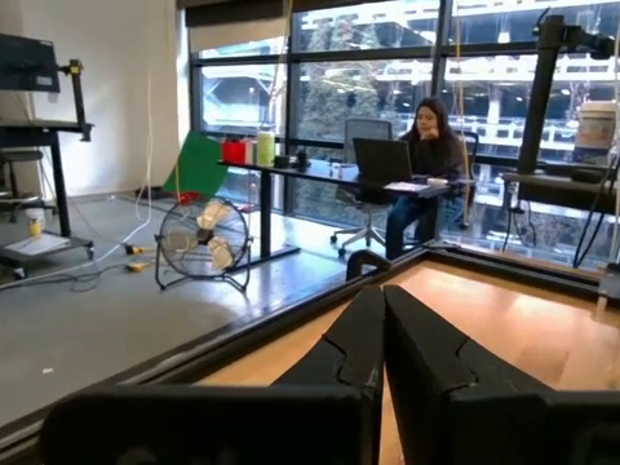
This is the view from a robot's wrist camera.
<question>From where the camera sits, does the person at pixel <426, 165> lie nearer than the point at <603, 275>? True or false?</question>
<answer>false</answer>
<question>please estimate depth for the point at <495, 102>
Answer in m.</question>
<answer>2.905 m</answer>
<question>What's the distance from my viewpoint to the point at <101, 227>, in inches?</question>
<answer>135.5 in</answer>
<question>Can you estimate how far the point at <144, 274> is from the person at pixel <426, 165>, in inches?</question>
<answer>70.6 in</answer>
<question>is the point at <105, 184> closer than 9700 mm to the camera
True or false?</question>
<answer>true</answer>
